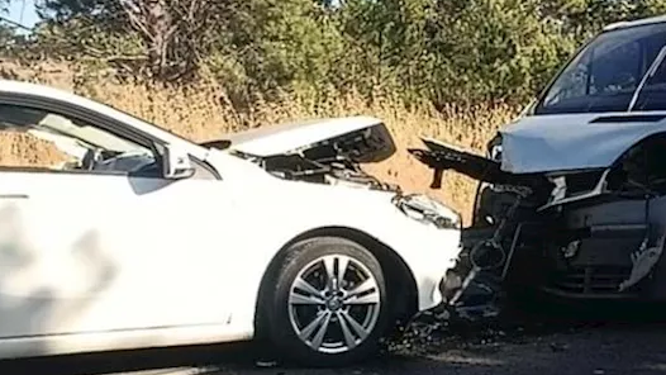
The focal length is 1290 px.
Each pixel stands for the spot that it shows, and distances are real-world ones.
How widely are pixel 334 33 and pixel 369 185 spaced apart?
57.0ft

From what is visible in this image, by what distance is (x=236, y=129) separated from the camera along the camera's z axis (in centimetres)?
1657

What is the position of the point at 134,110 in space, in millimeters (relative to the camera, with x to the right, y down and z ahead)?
(-2342, -916, 15848)

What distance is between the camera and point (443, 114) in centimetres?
1946

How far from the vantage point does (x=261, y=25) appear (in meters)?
27.7

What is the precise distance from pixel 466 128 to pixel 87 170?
11.0 meters

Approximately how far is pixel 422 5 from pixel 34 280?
17.7 meters

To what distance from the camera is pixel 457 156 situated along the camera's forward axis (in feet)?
27.6

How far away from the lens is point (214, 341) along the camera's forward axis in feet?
23.6

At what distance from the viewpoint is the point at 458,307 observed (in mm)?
8370

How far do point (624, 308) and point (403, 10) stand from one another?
15.1m

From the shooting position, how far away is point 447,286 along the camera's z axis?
7.50 metres

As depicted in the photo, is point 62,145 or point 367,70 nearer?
point 62,145

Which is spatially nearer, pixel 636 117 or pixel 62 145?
pixel 62 145

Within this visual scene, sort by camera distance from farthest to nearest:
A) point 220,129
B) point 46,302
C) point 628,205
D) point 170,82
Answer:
point 170,82, point 220,129, point 628,205, point 46,302

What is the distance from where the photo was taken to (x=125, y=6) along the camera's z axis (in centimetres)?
2902

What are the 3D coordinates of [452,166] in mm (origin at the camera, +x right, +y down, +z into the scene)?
(791, -138, 8530)

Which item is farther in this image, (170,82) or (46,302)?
(170,82)

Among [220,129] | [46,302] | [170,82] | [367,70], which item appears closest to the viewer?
[46,302]

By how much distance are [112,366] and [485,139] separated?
402 inches

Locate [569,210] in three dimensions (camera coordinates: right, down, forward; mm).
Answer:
(1487, 148, 8059)

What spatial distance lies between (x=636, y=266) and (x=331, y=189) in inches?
80.8

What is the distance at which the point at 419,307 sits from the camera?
7.36 m
